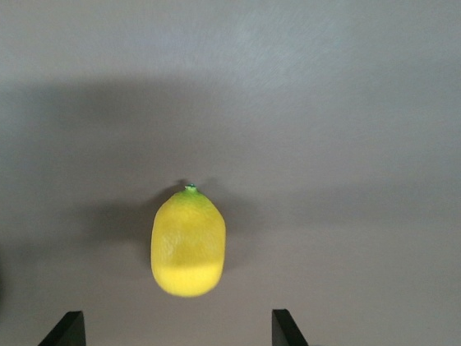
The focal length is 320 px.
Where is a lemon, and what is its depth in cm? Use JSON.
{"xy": [187, 242], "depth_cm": 23.7}
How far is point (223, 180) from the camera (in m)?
0.28
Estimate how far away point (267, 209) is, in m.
0.29
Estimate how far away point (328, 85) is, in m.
0.25
